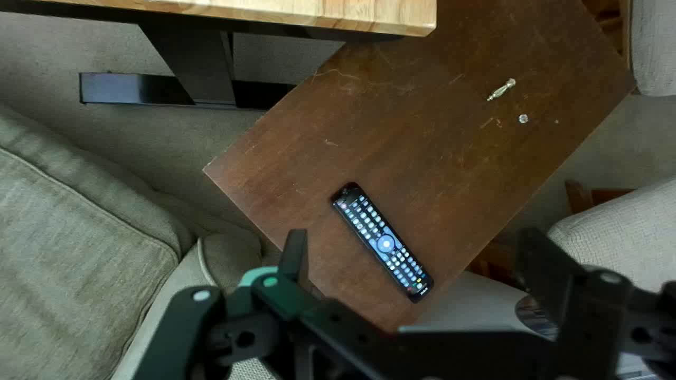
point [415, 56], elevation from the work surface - 0 cm.
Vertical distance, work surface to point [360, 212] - 2 cm.
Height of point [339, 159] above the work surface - 0 cm.
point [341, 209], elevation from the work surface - 2 cm.
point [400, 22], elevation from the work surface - 16 cm.
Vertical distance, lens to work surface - 58 cm.
